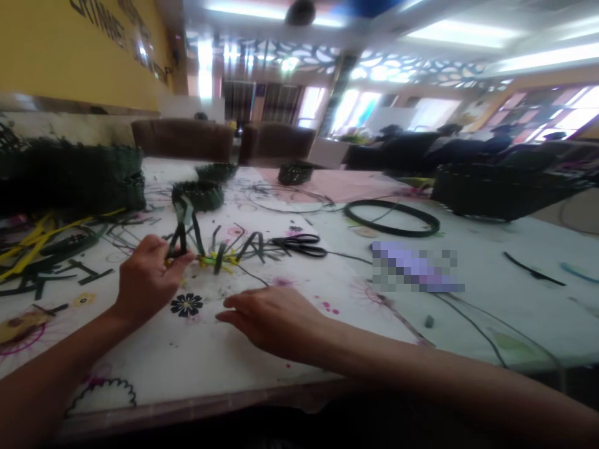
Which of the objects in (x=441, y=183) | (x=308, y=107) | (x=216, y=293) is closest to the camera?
(x=216, y=293)

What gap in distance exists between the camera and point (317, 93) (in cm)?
508.4

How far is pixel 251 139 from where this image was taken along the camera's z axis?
1.59 m

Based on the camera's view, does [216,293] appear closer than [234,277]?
Yes

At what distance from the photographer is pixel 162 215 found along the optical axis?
48.2 cm

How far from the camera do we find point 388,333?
0.34 metres

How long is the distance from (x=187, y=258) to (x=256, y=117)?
558.3 cm

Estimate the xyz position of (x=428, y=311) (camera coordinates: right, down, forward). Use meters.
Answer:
(0.203, 0.194, 0.410)

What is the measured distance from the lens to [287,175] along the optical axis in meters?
0.95

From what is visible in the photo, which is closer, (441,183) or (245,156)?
(441,183)

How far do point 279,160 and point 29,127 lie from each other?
154.0 centimetres

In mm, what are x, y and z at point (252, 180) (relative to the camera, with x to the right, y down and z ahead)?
(-221, -279, 912)

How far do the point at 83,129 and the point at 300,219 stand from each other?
1242mm

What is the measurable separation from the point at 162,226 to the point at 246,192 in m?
0.39

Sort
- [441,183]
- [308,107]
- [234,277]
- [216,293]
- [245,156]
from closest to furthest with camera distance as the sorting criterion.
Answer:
1. [216,293]
2. [234,277]
3. [441,183]
4. [245,156]
5. [308,107]

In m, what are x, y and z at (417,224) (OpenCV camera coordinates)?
(0.353, 0.003, 0.780)

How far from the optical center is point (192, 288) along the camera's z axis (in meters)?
0.29

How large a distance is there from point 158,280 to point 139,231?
0.33 m

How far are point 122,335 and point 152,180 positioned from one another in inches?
31.46

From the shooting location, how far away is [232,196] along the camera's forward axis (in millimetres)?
696

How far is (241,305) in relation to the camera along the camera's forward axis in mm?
194

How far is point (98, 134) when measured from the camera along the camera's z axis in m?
0.83
